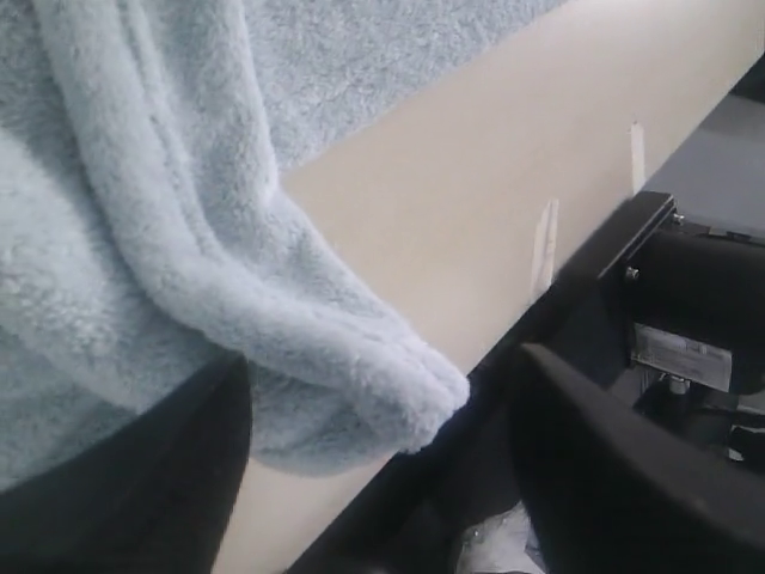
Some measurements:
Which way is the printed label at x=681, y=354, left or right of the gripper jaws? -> Right
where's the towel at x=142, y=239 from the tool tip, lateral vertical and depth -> 6.5 cm left / 2.1 cm up / 5.0 cm forward
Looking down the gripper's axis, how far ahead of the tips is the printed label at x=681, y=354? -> 23.3 cm
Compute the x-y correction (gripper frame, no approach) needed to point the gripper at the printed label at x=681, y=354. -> 19.1 cm right / 11.8 cm down
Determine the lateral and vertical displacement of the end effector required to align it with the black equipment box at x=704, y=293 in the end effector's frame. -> 19.2 cm right / 7.1 cm down
